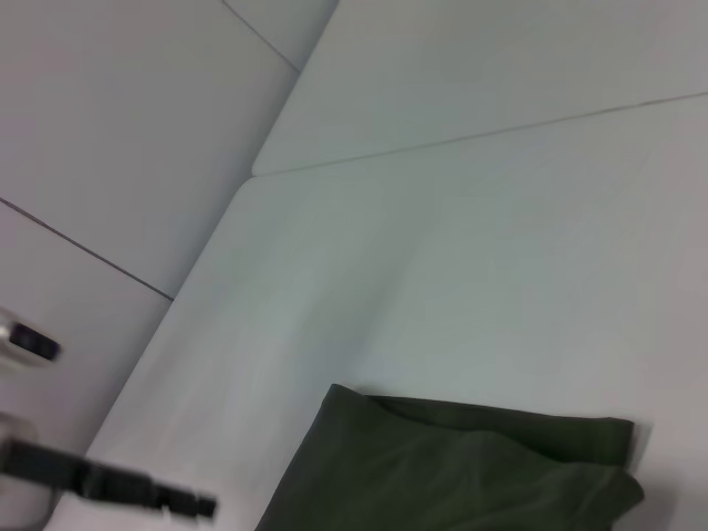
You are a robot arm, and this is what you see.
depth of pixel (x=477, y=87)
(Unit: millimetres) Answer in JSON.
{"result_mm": 621}

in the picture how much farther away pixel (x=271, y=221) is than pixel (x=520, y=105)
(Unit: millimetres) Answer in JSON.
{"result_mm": 233}

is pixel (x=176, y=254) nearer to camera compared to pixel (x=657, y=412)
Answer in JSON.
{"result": false}

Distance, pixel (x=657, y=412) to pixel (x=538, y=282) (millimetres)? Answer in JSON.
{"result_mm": 124}

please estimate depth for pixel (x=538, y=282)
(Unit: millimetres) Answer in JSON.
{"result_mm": 444}

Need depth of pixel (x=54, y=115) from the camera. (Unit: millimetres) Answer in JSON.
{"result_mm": 797}

